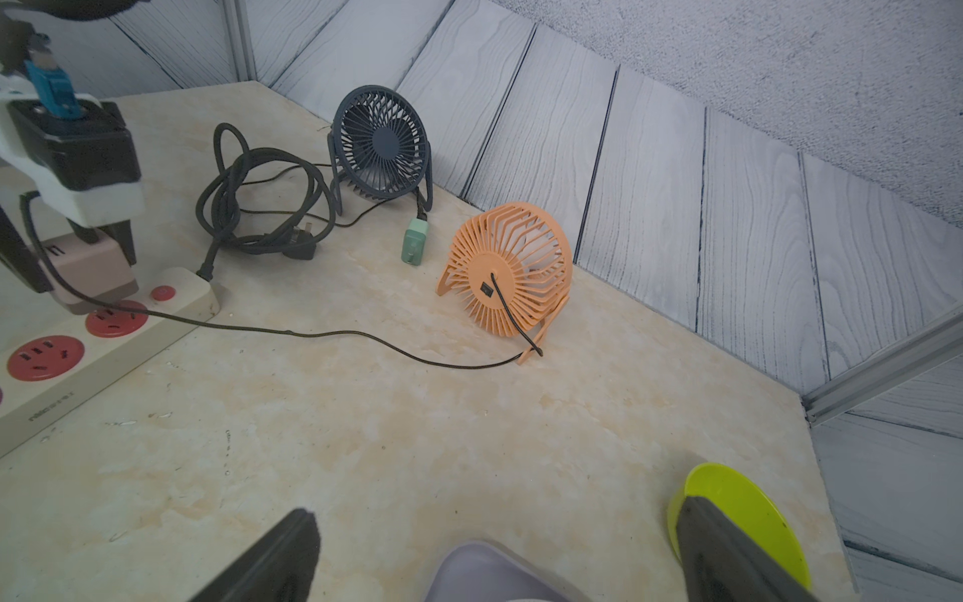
Tell me whether the jaws would still fall short of the orange desk fan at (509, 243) once pushed 10 centimetres along their axis. yep
How far to the side of the end effector does the cream power strip lie? 29.8 centimetres to the left
What's the camera's distance to the green plug? 42.1 centimetres
Camera-to-cream power strip range? 25.5 centimetres
Compared with the jaws, is the orange desk fan on the left or the right? right
From the jaws, how far left or right is the green plug? 8.4 centimetres to the left
